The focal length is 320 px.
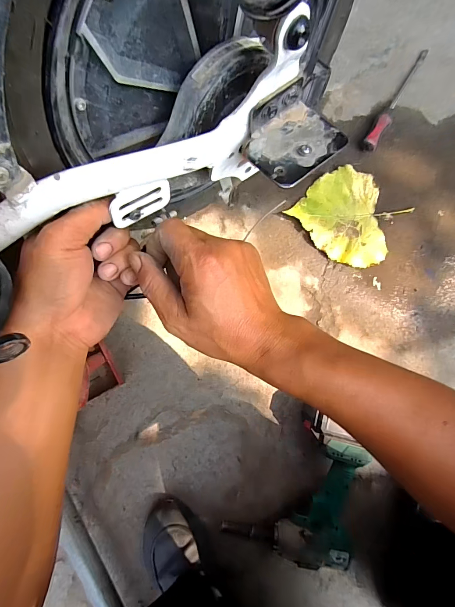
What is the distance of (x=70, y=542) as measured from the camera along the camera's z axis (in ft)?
1.489

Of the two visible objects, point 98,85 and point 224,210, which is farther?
point 224,210

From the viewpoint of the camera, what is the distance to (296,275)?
59.7cm

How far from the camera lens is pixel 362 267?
606mm

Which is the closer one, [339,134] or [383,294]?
[339,134]

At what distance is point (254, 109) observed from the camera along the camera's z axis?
0.234 metres

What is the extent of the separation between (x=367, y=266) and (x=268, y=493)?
0.437 meters

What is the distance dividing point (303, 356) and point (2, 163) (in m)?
0.223

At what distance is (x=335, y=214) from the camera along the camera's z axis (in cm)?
61.9

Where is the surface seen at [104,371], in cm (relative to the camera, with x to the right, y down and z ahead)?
(-20.8, 11.5, 54.2)

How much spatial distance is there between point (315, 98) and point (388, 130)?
435 millimetres

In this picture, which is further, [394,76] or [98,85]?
[394,76]

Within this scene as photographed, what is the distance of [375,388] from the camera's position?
212mm

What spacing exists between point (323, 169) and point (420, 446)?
551mm

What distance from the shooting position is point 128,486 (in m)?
0.526

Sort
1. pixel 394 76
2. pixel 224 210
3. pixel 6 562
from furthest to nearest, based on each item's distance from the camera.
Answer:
pixel 394 76
pixel 224 210
pixel 6 562

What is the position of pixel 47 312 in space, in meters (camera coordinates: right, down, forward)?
(-0.126, 0.007, 0.226)

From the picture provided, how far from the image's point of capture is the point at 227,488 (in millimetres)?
536

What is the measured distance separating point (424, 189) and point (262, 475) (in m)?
0.620

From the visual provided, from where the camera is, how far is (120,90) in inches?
8.91

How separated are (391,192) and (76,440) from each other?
729mm

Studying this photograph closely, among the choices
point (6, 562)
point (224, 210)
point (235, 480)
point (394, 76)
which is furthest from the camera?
point (394, 76)

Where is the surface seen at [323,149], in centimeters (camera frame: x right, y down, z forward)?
(7.1, -11.4, 23.8)
